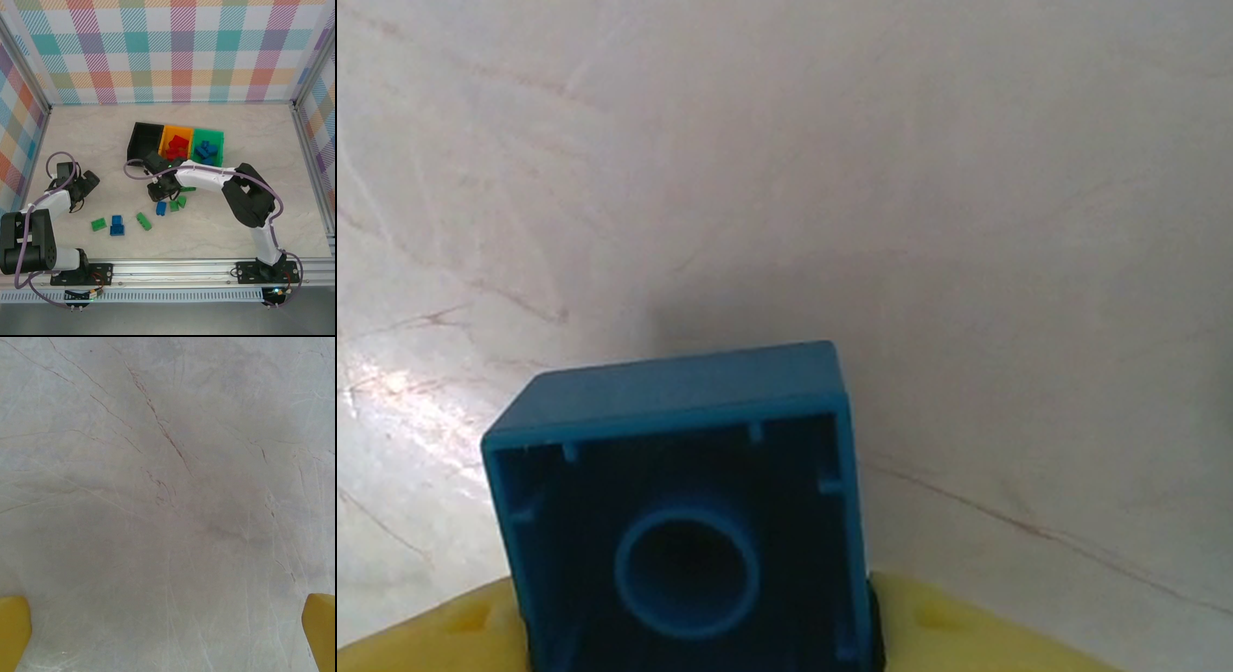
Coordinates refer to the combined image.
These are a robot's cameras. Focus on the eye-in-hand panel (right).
The direct distance between the pale marbled table @ x=874, y=46 and the spot at pixel x=950, y=590 works out to 0.065m.
The distance between the lens and the spot at pixel x=1116, y=328 is 0.099m.
From where the picture was taken, the spot at pixel x=1103, y=33 is about 0.093m away.
The pale marbled table @ x=874, y=46 sits 0.094m from the camera.
Between the spot at pixel x=785, y=100 and the spot at pixel x=419, y=655, the one that lies farther from the camera is the spot at pixel x=785, y=100.
The distance from the camera to the spot at pixel x=950, y=590 is 0.107m.
The depth of the spot at pixel x=793, y=185 is 0.098m.
